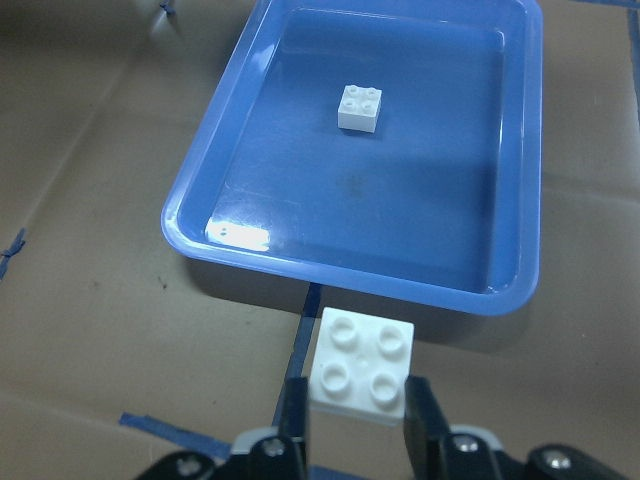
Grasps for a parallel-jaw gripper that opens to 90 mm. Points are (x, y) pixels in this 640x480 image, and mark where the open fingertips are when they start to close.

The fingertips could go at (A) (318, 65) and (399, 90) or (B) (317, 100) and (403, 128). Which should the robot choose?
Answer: B

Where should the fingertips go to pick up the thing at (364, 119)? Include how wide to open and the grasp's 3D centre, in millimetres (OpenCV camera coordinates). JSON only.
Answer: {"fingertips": [[329, 108], [389, 117]], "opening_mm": 54, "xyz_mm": [33, -111, 408]}

